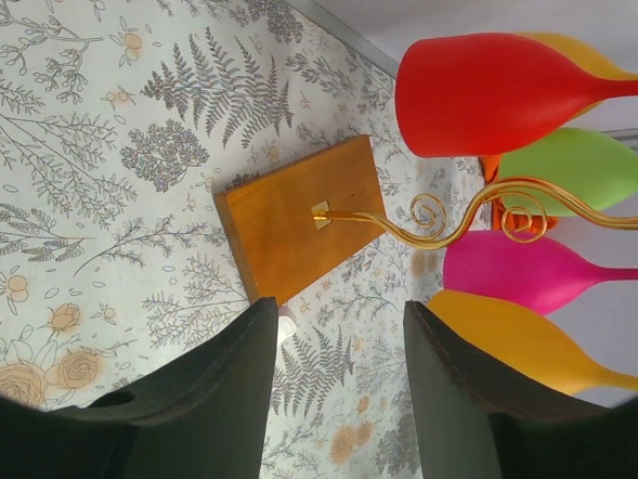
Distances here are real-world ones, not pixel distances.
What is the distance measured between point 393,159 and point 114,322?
0.40 metres

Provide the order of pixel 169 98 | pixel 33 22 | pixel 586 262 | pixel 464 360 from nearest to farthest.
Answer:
pixel 464 360, pixel 33 22, pixel 586 262, pixel 169 98

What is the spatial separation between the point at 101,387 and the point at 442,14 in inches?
19.42

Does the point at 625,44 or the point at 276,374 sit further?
the point at 625,44

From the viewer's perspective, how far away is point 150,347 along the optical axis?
38.1 centimetres

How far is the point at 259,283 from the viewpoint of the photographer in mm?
433

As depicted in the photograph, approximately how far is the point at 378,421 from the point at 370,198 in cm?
29.8

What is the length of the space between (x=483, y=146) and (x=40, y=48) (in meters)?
0.30

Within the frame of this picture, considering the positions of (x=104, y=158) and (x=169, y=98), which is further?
(x=169, y=98)

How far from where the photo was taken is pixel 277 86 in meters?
0.47

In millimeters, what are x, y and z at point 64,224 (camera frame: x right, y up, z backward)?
(-176, 10, -334)

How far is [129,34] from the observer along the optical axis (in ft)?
1.19

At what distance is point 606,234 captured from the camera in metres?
0.78

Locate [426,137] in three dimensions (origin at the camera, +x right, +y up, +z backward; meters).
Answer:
(0.069, 0.066, -0.297)

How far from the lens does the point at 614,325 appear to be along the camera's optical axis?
29.66 inches

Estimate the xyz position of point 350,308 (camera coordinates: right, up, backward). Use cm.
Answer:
(3.9, -8.3, -56.1)

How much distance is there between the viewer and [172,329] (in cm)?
39.5

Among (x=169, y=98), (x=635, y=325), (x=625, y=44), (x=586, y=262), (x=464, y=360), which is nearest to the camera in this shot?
(x=464, y=360)

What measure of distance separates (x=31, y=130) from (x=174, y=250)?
0.13 meters

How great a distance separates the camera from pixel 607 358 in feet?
2.47

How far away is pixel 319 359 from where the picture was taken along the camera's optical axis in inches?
20.63

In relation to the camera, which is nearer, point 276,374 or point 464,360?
point 464,360

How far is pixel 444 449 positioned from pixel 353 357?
49.4 centimetres
